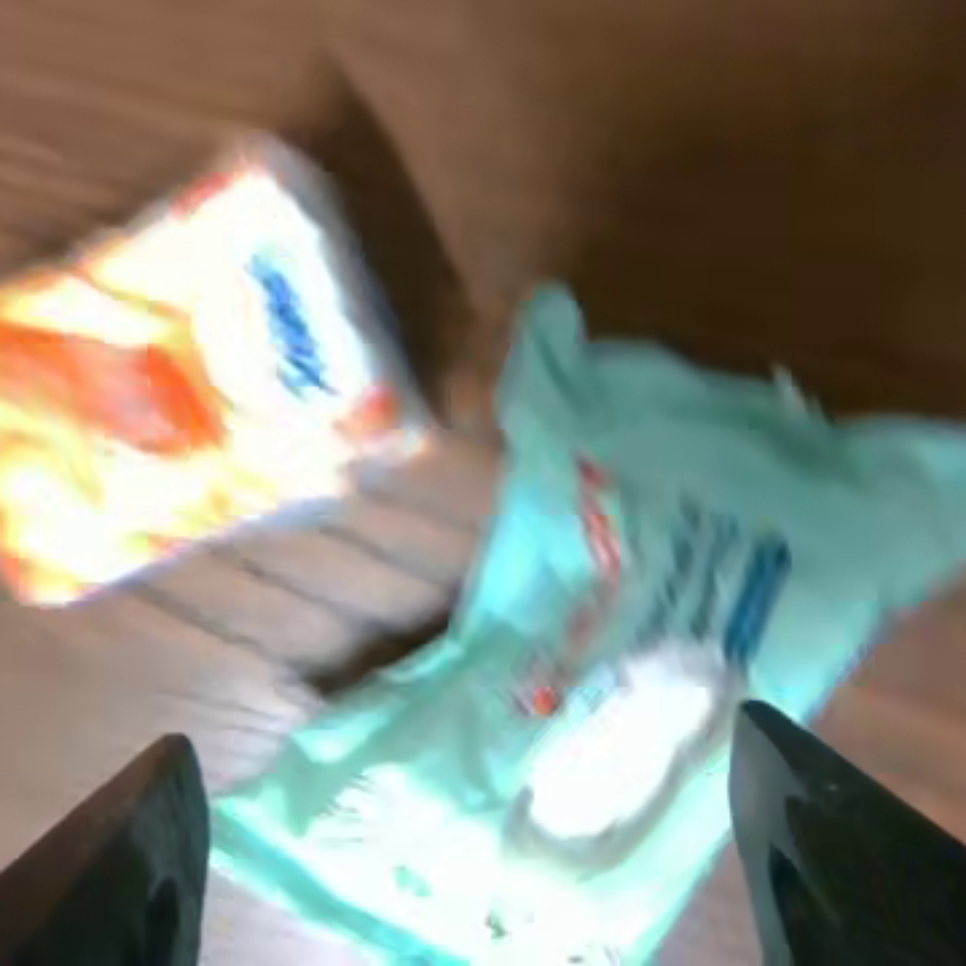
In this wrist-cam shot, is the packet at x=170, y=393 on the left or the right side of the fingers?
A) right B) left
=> B) left
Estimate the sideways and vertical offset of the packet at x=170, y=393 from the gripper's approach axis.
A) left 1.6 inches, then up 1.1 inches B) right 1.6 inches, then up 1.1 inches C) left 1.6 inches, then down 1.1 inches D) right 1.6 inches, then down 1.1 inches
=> A) left 1.6 inches, then up 1.1 inches
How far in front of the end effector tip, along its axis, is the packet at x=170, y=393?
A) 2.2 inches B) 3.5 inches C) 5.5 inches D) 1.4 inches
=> A) 2.2 inches
